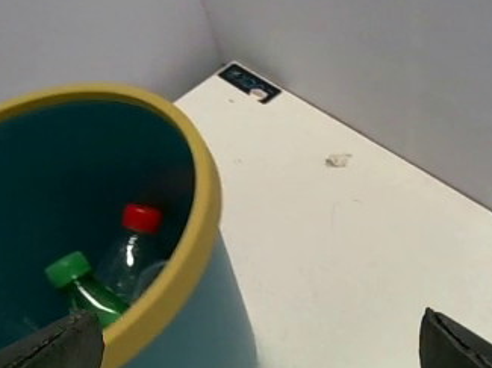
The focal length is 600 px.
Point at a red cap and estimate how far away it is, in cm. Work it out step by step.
Position in the image: (141, 218)
Edges: (123, 218), (161, 218)
Apparent size = 161 - 123 = 38 px
Physical size ≈ 3.2 cm
Depth = focal length × physical size / apparent size = 600 × 3.2 / 38 = 50.5 cm
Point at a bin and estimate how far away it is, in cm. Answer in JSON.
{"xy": [28, 185], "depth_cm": 47.3}
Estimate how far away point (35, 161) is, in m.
0.464
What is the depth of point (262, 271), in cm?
64.8
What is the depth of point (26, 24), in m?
0.692
